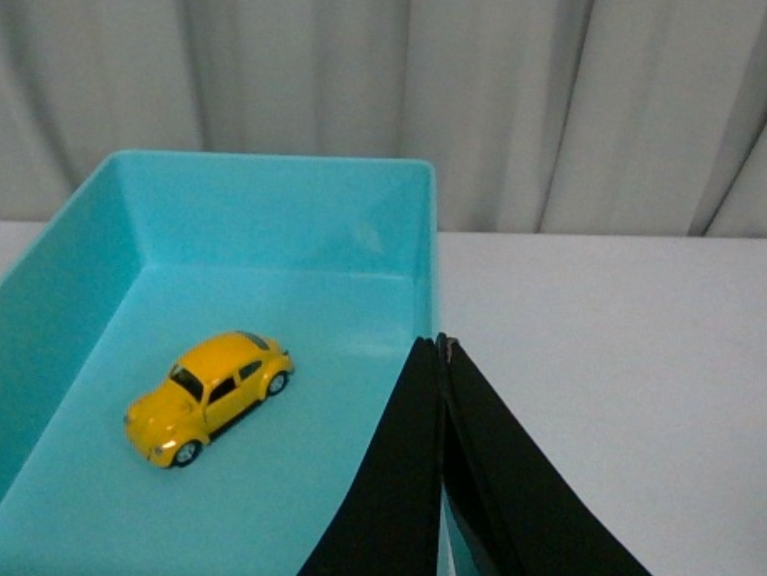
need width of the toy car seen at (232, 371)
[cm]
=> roughly 4.6 cm
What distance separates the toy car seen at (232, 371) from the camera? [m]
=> roughly 0.382 m
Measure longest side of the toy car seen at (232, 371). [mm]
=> roughly 97 mm
